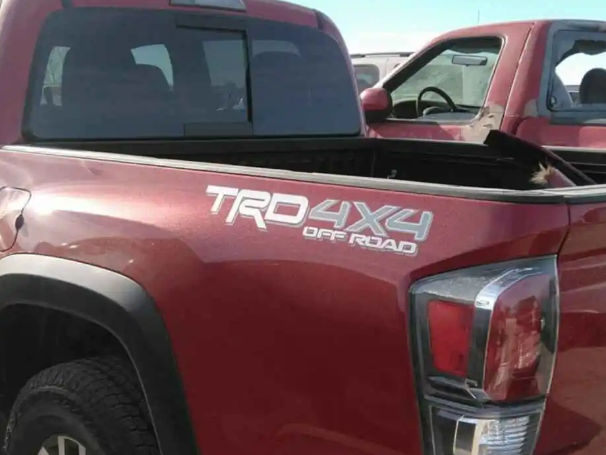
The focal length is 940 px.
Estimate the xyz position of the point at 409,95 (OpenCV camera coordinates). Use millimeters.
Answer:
(761, -942, 7065)

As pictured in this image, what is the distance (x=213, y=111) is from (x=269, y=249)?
1703 millimetres

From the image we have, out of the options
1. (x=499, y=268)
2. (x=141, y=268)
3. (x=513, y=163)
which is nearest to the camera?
(x=499, y=268)

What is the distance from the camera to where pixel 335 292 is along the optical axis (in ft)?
6.25

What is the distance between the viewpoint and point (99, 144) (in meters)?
3.27

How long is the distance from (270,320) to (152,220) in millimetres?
477

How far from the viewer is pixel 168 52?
3.55m

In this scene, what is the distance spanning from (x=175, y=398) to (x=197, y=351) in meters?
0.14

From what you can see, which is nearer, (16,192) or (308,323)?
(308,323)

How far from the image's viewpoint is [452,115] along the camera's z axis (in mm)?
6504

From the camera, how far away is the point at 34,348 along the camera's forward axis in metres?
2.99

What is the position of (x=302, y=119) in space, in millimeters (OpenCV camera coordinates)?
(-6, -444, 4005)

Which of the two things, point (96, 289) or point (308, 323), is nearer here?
point (308, 323)

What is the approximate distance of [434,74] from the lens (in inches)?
272

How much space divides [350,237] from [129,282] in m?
0.66

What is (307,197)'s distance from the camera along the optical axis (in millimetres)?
2022

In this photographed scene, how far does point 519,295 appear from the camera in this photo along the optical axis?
5.72 ft

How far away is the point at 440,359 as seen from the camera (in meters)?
1.77

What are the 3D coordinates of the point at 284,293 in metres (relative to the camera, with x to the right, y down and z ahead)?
(-0.04, 0.14, 1.99)

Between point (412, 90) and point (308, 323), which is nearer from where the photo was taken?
point (308, 323)

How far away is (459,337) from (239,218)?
61 centimetres

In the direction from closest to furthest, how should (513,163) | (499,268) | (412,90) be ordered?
(499,268) → (513,163) → (412,90)

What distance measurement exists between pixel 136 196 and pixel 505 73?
4277mm
